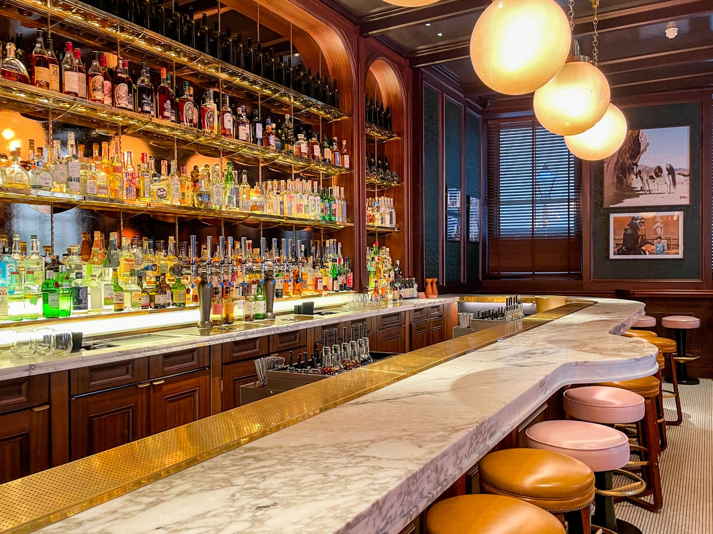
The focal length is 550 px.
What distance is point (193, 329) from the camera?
3298mm

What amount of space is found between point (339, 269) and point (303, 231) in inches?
18.9

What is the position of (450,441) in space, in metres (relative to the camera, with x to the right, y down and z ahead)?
(0.19, 0.35, 1.11)

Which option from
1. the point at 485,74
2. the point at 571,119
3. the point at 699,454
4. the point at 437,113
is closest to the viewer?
the point at 485,74

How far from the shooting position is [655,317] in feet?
22.0

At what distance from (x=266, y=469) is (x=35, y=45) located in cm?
294

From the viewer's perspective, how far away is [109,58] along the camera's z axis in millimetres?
3279

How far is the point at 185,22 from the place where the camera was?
146 inches

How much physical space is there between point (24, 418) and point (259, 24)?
357 cm

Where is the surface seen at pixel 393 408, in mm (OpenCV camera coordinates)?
(91, 349, 1368)

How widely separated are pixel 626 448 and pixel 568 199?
6014 millimetres

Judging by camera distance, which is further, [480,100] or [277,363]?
[480,100]

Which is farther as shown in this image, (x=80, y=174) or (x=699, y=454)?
(x=699, y=454)

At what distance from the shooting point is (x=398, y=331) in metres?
4.94

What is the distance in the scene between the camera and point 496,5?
84.0 inches

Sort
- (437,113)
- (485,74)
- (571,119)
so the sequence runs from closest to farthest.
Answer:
(485,74), (571,119), (437,113)

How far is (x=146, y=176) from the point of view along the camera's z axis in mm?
3387

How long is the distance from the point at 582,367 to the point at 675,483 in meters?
1.85

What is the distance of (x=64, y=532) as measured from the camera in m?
0.75

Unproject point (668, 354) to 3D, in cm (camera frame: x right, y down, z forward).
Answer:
(255, 71, 457)

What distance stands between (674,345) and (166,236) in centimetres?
368

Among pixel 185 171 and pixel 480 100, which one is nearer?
pixel 185 171

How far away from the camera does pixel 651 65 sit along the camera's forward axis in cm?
599
